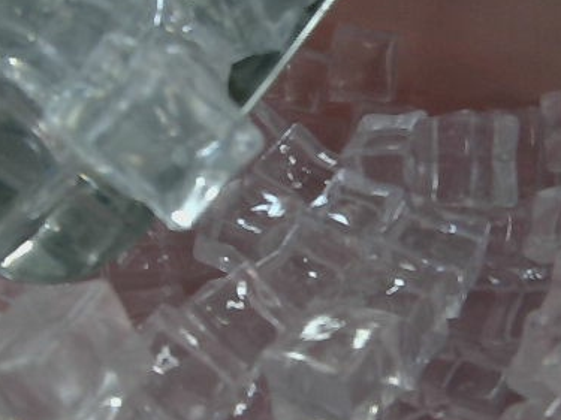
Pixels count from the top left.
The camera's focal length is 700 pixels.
1. Is the surface at (222, 17) further back in the scene than the surface at (506, 96)?
No
2. Along the viewing direction, how far away is the surface at (213, 195)?
Approximately 4.5 inches
3. What's the depth to the surface at (26, 275)?
Approximately 4.9 inches
4. How far off is the surface at (558, 338) from whoever took this picture?
Approximately 5.6 inches
